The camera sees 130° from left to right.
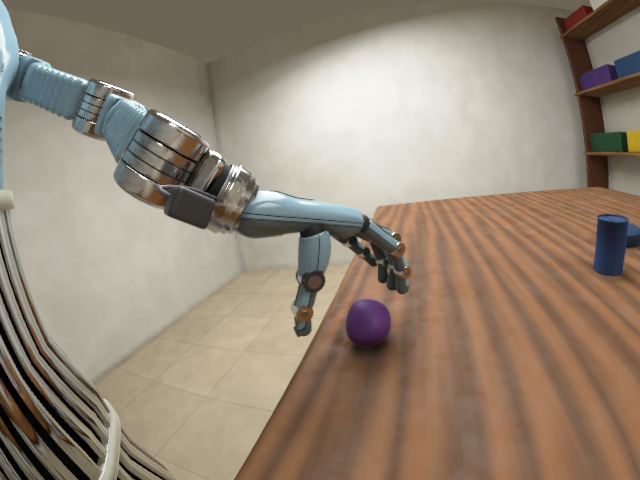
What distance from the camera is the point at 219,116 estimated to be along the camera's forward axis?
9.802 ft

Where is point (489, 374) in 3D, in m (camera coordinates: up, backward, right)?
(-0.135, -0.224, 0.170)

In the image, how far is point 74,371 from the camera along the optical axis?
1.000 ft

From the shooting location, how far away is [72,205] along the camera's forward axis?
1.383 m

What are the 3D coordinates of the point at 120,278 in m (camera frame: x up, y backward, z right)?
(-0.292, -1.751, -1.511)

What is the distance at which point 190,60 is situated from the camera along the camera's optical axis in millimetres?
2550

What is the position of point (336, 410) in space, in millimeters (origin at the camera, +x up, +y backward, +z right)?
(-160, -231, 15)

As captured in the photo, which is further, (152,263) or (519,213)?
(152,263)

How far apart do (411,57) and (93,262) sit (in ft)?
10.720

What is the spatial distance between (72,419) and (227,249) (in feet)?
9.966

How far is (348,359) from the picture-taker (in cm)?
30.7

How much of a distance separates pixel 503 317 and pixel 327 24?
3.172m

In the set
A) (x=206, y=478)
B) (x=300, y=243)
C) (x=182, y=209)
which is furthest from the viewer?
(x=206, y=478)

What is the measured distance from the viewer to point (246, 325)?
202.7 cm

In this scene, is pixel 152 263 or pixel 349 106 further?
pixel 349 106

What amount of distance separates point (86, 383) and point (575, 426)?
643 mm

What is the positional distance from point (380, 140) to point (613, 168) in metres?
2.523

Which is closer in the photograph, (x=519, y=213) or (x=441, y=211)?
(x=519, y=213)

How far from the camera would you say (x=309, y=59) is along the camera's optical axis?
2.551 metres

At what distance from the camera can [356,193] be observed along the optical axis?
9.252ft

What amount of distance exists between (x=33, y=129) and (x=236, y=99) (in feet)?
7.345

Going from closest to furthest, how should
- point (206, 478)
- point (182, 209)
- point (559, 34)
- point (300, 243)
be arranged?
point (182, 209)
point (300, 243)
point (206, 478)
point (559, 34)

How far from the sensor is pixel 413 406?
21.6cm
